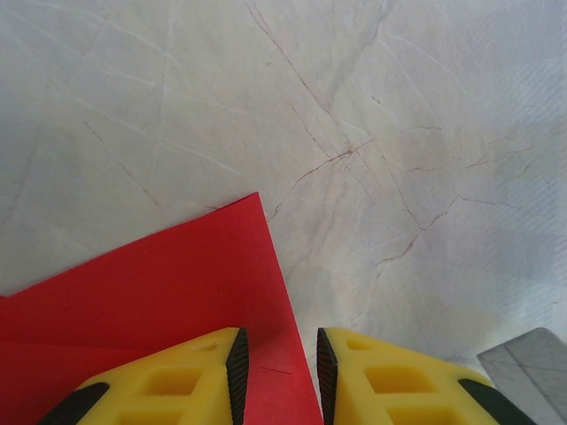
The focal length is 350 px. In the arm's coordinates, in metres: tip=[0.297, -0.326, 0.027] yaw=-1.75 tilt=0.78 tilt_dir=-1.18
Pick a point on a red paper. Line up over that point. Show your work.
Red paper: pixel (201, 276)
Spot straight below the gripper: (261, 335)
Offset right in the picture ≈ -0.019 m
Offset up in the picture ≈ 0.020 m
Picture right, in the arm's axes = (cos(yaw), sin(yaw)) = (cos(-1.75), sin(-1.75)) = (-0.178, -0.984)
Picture up, in the arm's axes = (-sin(yaw), cos(yaw)) = (0.984, -0.178)
Move = offset right × picture right + offset up × picture up = -0.019 × (-0.178, -0.984) + 0.020 × (0.984, -0.178) = (0.023, 0.015) m
Goal = tip + move = (0.297, -0.326) + (0.023, 0.015) = (0.320, -0.311) m
Distance to move = √(0.023² + 0.015²) = 0.027 m
Lined up already (within 0.02 m)? 0.027 ≥ 0.02, so no
